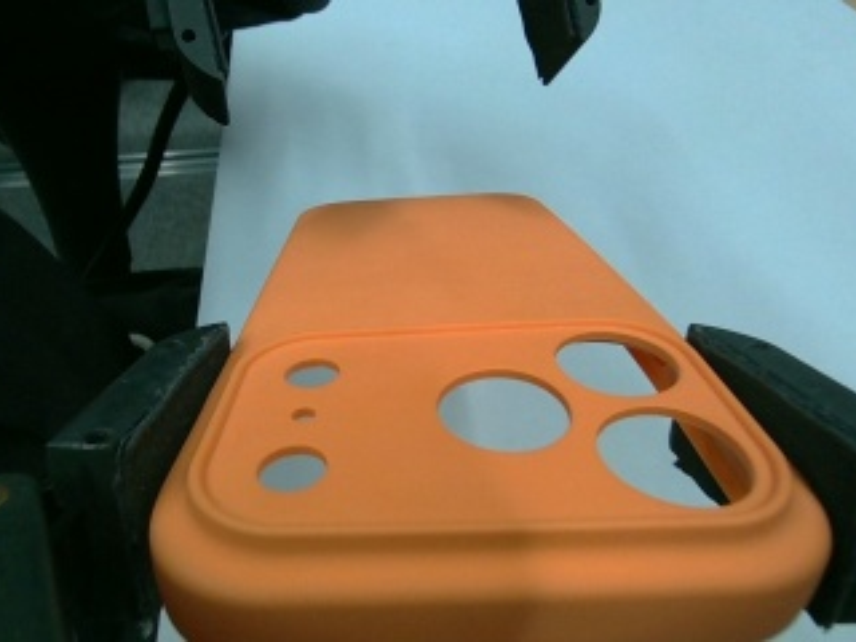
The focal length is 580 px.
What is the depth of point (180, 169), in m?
1.428
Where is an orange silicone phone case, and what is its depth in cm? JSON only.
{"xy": [448, 541], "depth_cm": 5.5}
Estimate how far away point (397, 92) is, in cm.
38.1
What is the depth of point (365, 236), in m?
0.142
